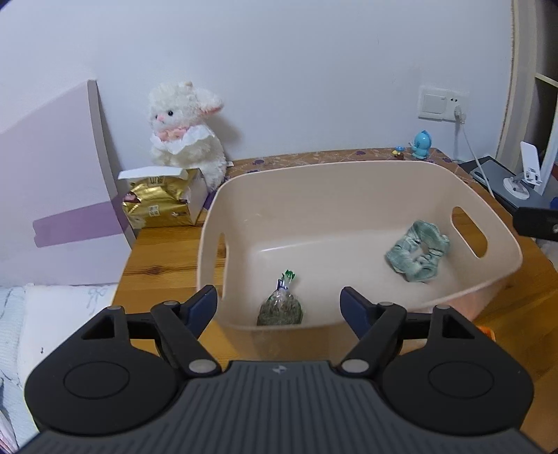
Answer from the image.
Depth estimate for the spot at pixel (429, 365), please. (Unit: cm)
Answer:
The spot at pixel (429, 365) sits about 5.4 cm away.
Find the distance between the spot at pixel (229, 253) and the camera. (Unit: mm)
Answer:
Close to 292 mm.
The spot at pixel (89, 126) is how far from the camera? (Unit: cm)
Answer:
Roughly 43.7 cm from the viewpoint.
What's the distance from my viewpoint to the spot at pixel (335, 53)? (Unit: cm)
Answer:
That's 47.8 cm.
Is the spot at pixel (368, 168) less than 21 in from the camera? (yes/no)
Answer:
Yes
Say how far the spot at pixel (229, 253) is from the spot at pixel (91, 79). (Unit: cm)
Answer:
They're about 56.1 cm apart.
